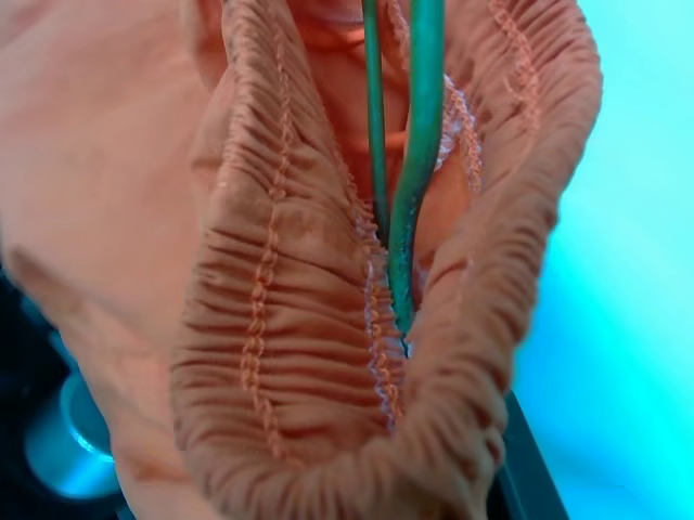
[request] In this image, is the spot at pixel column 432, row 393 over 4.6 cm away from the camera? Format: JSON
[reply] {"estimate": true}
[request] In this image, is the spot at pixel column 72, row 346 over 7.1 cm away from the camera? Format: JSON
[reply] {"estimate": true}
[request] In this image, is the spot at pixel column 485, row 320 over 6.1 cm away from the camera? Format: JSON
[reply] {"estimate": true}
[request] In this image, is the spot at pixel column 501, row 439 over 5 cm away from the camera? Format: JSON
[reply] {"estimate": true}
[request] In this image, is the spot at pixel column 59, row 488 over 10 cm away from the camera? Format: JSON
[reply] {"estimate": true}
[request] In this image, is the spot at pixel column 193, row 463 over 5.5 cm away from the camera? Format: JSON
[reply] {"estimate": true}
